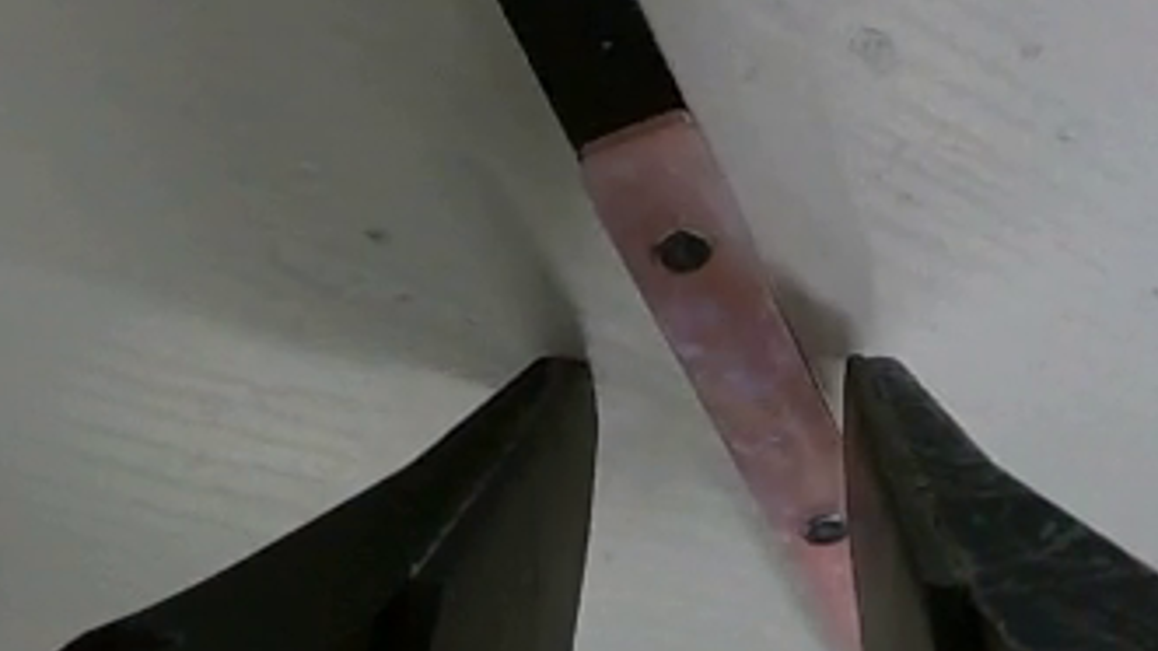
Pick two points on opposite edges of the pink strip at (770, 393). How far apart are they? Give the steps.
Actual size ≈ 1.2 cm
Endpoints: (713, 422), (810, 374)
Size in pixels = √((810 - 713)² + (422 - 374)²) = 108 px
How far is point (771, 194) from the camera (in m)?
0.139
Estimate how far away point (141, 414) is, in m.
0.146
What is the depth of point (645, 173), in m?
0.134
